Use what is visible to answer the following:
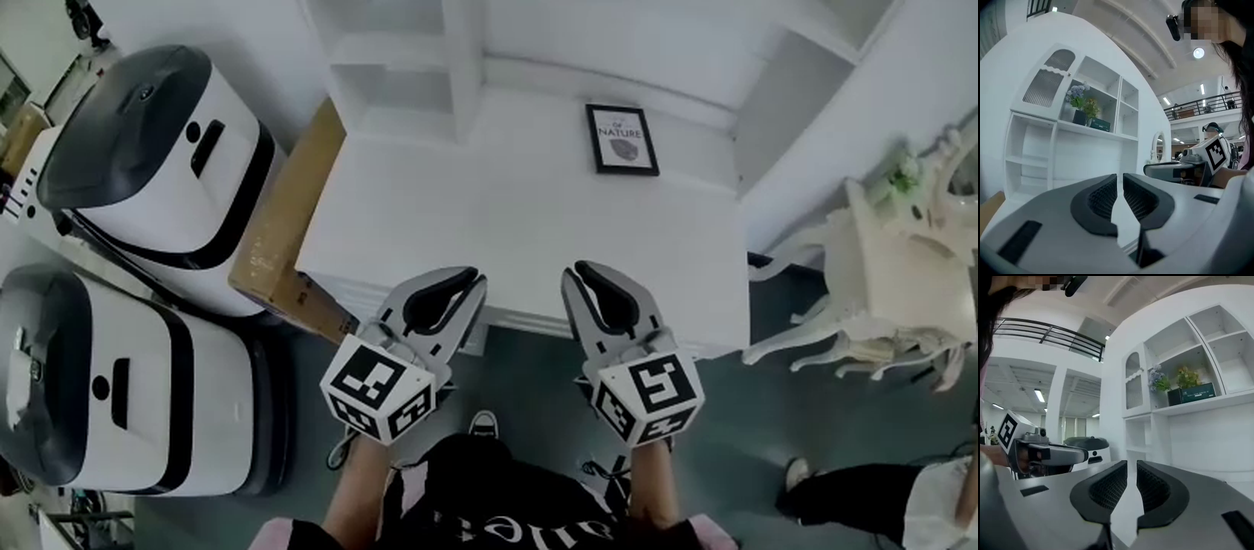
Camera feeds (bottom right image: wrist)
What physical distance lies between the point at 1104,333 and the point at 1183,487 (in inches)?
176.44

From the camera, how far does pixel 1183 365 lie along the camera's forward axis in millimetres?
477

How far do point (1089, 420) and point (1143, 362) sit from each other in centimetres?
624.6

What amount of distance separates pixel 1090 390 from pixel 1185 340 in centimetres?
273.3

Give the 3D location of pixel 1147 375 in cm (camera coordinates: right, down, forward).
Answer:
(21.0, -26.8, 58.7)

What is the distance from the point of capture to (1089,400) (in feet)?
12.029

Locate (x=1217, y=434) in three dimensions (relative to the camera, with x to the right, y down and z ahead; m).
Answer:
(0.618, 0.134, 0.343)

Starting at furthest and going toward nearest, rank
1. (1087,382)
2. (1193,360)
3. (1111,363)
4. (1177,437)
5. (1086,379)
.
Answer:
(1087,382) → (1086,379) → (1111,363) → (1177,437) → (1193,360)

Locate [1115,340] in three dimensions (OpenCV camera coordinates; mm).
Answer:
(-101, -1750, 1876)

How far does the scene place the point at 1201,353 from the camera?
13.17 inches

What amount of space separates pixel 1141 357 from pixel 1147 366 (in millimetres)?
120

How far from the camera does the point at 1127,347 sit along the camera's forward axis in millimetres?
1369

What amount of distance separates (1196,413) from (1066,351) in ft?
8.184

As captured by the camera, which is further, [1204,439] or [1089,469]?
[1204,439]

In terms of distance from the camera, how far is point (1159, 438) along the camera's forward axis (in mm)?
540

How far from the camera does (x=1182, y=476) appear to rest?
2.12 inches

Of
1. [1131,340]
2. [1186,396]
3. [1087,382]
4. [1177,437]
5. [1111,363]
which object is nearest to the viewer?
[1186,396]

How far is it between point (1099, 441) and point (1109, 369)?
4.898 feet

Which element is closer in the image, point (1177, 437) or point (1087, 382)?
point (1177, 437)

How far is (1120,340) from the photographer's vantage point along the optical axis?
1654mm

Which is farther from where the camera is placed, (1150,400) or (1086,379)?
(1086,379)

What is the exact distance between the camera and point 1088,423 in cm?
636.3

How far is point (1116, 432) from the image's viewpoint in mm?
1336
